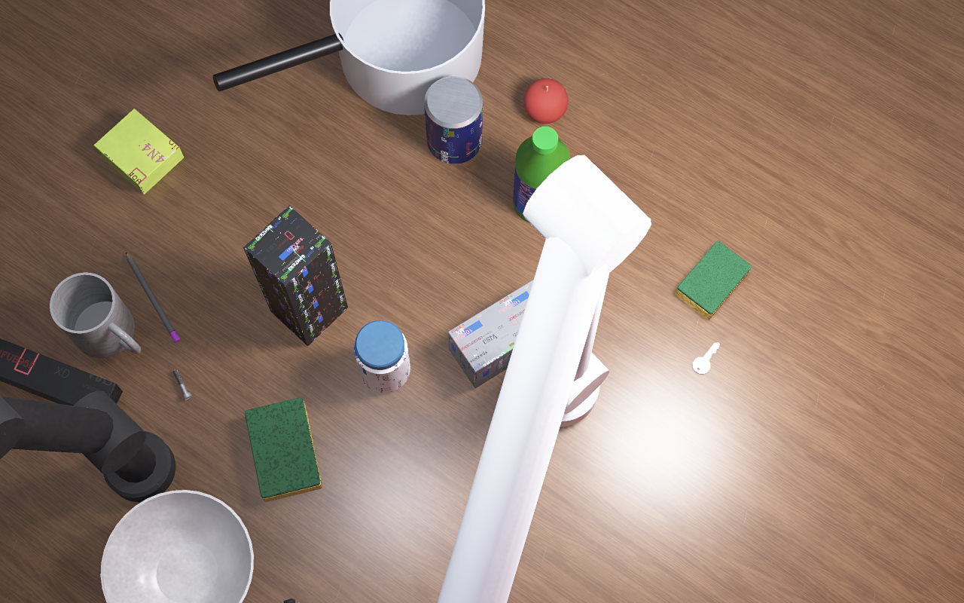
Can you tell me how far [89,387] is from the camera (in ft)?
5.210

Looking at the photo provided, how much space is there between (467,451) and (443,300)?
0.200m

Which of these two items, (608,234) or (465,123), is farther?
(465,123)

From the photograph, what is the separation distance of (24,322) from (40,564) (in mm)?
308

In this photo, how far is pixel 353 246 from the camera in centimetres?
169.1

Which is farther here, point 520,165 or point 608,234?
point 520,165

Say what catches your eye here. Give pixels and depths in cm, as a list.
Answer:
- key (704, 360): 163.9 cm
- bowl (178, 552): 155.1 cm

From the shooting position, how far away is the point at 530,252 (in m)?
1.691

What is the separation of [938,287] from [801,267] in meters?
0.175

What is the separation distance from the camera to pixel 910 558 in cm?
155.9

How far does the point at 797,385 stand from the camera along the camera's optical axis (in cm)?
163.1

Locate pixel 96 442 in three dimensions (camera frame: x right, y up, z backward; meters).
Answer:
(-0.401, -0.146, -1.359)

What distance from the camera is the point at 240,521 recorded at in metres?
1.510

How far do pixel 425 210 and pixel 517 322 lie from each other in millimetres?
224

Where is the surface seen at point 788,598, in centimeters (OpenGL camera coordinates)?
(36.1, -35.0, -154.1)

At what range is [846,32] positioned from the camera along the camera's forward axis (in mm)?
1806

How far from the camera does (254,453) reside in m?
1.568

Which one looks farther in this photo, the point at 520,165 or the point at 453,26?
the point at 453,26
